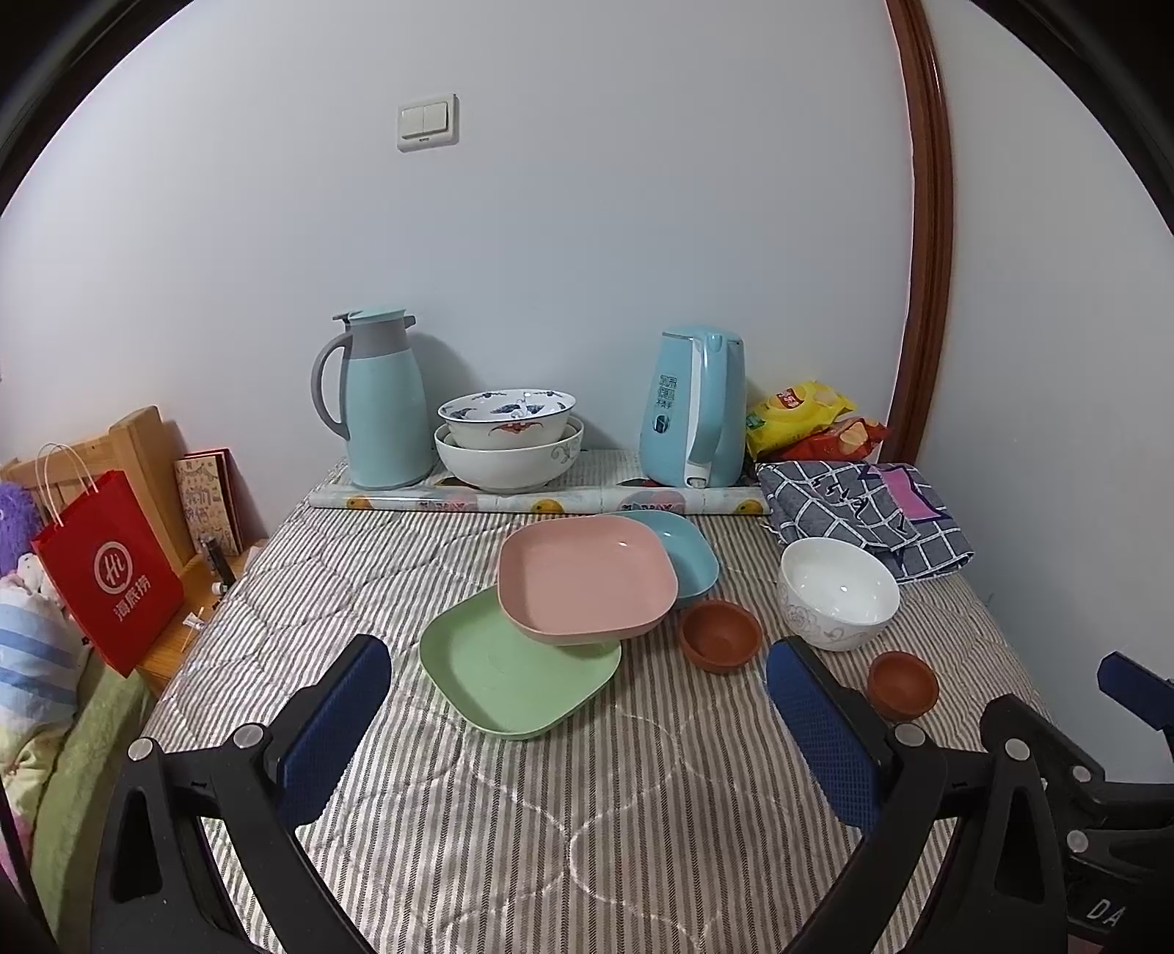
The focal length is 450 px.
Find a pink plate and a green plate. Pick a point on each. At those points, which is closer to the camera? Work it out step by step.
Pink plate: at (572, 577), depth ≈ 39.7 cm
Green plate: at (511, 684), depth ≈ 33.7 cm
Comparison: 33.7 < 39.7
Answer: green plate
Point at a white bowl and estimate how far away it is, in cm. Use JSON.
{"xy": [837, 594], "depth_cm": 38.8}
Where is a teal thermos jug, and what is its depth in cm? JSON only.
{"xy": [385, 428], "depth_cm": 55.1}
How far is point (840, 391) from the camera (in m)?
0.669
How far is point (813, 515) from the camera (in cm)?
44.6
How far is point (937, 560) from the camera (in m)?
0.423
